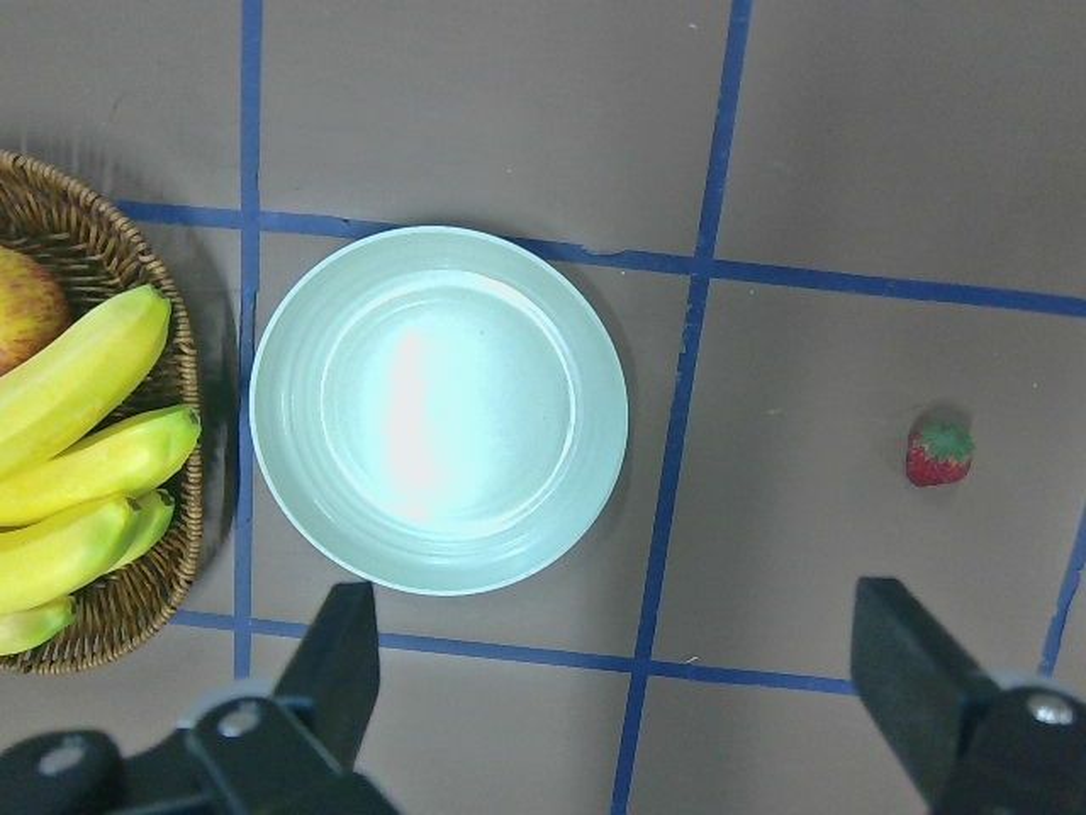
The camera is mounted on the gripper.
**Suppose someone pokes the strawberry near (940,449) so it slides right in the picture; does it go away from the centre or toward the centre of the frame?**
Away from the centre

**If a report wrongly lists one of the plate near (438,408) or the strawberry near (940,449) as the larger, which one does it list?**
The strawberry

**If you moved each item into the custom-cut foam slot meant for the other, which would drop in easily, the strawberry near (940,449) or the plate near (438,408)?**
The strawberry

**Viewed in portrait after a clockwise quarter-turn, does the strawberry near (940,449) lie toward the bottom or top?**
Bottom

